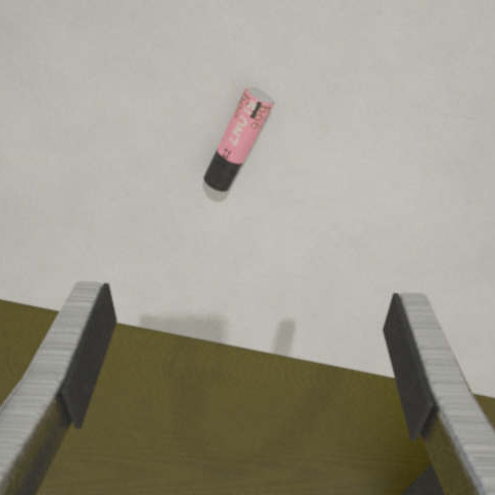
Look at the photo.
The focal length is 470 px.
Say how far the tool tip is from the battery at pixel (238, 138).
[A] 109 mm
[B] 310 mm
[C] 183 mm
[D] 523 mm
A
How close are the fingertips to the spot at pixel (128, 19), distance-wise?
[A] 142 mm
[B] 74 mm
A
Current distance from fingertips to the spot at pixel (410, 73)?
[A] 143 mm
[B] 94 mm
A
